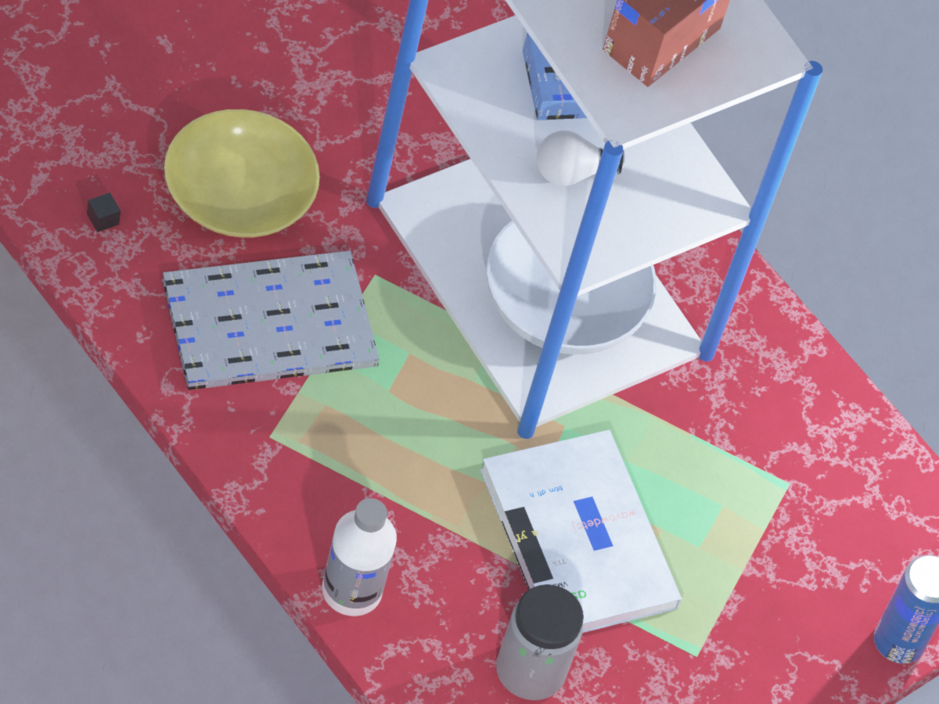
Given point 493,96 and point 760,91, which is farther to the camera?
point 493,96

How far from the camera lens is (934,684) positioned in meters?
4.68

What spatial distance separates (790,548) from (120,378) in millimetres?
698

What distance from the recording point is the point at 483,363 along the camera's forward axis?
3.73m

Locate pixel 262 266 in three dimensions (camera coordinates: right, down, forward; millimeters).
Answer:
(-213, -88, 3742)

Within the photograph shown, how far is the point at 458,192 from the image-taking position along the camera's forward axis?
383.5 centimetres

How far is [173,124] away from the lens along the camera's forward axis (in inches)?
151.13

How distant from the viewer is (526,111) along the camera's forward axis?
360.0 cm

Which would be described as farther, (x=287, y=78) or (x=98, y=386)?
(x=98, y=386)

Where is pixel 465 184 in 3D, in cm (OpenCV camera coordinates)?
(-0.5, -17.8, 384.2)

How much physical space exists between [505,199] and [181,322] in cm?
38.0

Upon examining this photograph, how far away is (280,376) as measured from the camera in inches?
144.99

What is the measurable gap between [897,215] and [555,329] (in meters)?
1.65

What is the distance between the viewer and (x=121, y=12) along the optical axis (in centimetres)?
390.9

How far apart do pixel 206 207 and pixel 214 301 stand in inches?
4.85

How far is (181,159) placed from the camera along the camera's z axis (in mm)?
3790

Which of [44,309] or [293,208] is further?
[44,309]
